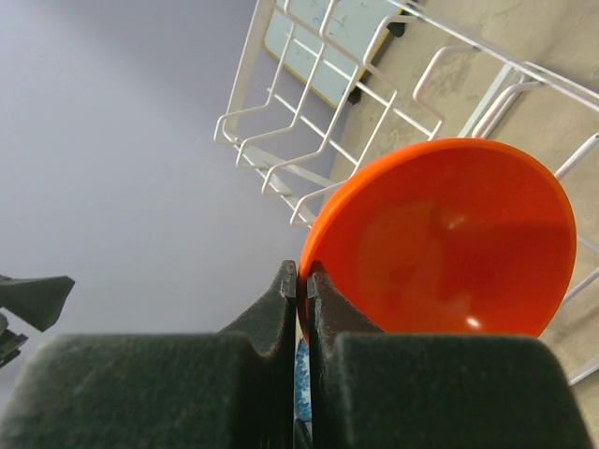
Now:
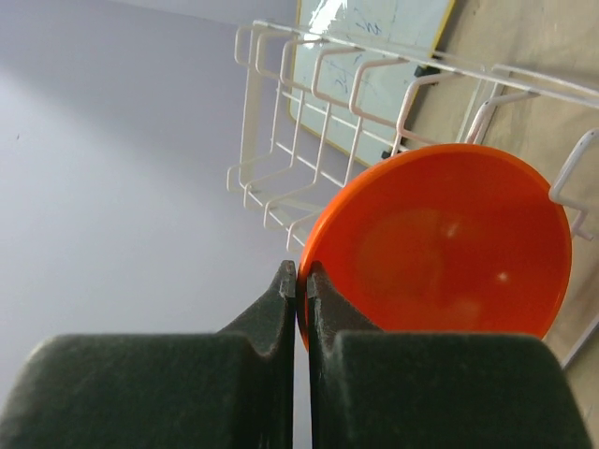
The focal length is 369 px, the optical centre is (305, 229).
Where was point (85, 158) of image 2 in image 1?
[48, 45]
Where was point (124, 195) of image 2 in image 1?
[90, 92]
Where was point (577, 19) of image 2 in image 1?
out of view
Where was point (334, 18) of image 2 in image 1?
out of view
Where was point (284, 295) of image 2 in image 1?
on the gripper
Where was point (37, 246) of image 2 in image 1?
out of view
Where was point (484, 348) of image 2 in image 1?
on the gripper
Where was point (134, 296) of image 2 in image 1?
[95, 193]
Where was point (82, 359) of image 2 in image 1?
on the gripper
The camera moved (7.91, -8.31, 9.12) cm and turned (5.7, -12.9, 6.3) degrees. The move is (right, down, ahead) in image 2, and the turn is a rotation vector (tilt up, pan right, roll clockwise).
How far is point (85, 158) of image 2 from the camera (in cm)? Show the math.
Match in image 1: (48, 45)
Lens distortion: small
Corrected for the turn = (48, 45) rotated by (-5.7, 12.9, -6.3) degrees = (150, 127)
Shift in x = 150 - 85 = 65 px
Pixels from centre = 150 - 305 = -155 px
Depth = (focal length · move right - pixels from centre · move ahead) / shift = (369 · 7.91 - (-155) · 9.12) / 65 = (2918.79 - (-1413.6)) / 65 = 4332.39 / 65 = 66.7 cm
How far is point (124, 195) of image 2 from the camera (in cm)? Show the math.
Match in image 1: (90, 92)
Lens distortion: small
Corrected for the turn = (90, 92) rotated by (-5.7, 12.9, -6.3) degrees = (184, 160)
Shift in x = 184 - 124 = 60 px
Pixels from centre = 184 - 305 = -121 px
Depth = (focal length · move right - pixels from centre · move ahead) / shift = (369 · 7.91 - (-121) · 9.12) / 60 = (2918.79 - (-1103.52)) / 60 = 4022.31 / 60 = 67.0 cm
